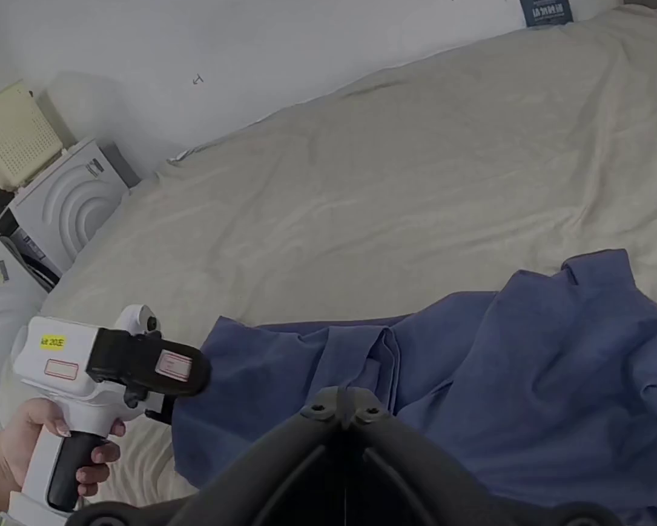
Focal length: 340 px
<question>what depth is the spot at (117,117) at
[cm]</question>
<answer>About 133.8cm from the camera.</answer>
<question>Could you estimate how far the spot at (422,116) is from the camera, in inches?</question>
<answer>About 22.2in.</answer>
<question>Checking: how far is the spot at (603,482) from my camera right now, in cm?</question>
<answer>I'd estimate 13.2cm.</answer>
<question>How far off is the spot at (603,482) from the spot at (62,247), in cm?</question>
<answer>I get 155.6cm.</answer>
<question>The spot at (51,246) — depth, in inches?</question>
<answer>41.4in from the camera.</answer>
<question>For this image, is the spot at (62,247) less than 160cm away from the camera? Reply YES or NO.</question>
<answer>YES.</answer>
